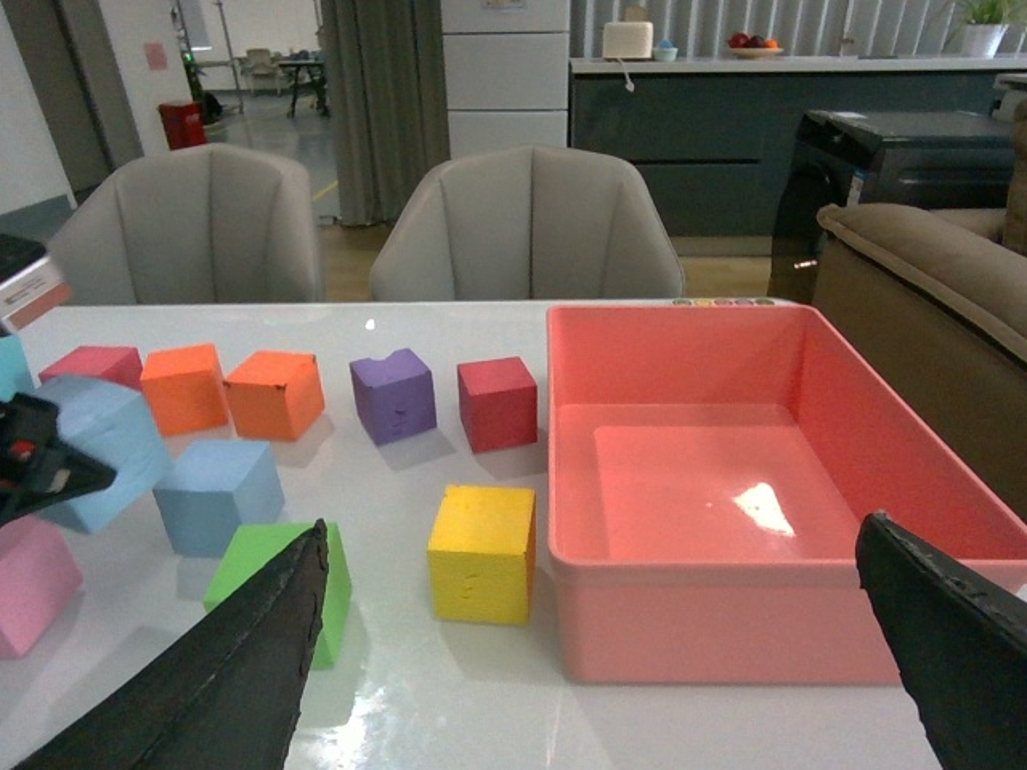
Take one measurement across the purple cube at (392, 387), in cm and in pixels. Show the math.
Real span ≈ 7.3 cm
Edges: (385, 360), (405, 437)
Span in the image = √((405 − 385)² + (437 − 360)²) = 80 px
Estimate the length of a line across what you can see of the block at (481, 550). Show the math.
Real span ≈ 8.4 cm
Edges: (478, 620), (484, 487)
Span in the image = √((484 − 478)² + (620 − 487)²) = 133 px
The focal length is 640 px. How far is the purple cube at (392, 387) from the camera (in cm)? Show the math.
Distance = focal length × real span ÷ span in the image = 640 × 7.3 ÷ 80 = 58.4 cm
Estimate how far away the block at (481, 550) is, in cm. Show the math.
Distance = focal length × real span ÷ span in the image = 640 × 8.4 ÷ 133 = 40.4 cm
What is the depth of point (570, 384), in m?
0.624
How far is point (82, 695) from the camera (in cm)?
37.1
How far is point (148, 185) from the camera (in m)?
1.099
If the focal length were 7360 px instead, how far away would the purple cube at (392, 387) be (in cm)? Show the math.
Distance = focal length × real span ÷ span in the image = 7360 × 7.3 ÷ 80 = 671.6 cm
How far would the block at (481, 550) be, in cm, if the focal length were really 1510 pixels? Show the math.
Distance = focal length × real span ÷ span in the image = 1510 × 8.4 ÷ 133 = 95.4 cm
